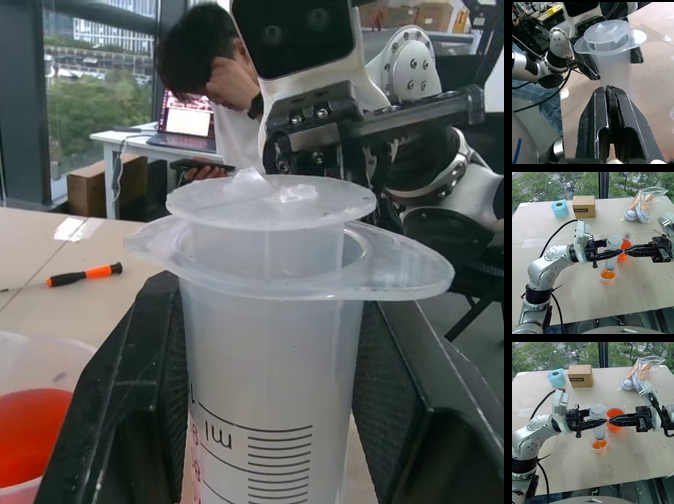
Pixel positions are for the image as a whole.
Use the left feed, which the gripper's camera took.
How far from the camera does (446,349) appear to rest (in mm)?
68

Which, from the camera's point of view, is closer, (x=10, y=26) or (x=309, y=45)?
(x=309, y=45)

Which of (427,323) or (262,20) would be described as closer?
(427,323)

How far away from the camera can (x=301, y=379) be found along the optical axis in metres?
0.08

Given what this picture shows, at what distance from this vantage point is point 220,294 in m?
0.07

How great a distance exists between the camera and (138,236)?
8.4cm

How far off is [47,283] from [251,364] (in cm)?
46.0

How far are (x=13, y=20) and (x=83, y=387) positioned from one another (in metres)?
1.22

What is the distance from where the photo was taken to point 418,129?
0.15m

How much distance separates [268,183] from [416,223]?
28.0cm

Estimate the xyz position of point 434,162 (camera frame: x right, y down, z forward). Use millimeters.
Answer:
(126, -62, 300)

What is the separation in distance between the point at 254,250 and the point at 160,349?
0.02 m

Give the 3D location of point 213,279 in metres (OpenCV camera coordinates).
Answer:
(-0.007, 0.005, 0.073)

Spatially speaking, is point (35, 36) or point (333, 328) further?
point (35, 36)

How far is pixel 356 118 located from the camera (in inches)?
6.40

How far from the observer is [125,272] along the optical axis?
0.53 metres

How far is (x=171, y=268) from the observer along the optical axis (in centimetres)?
7.4
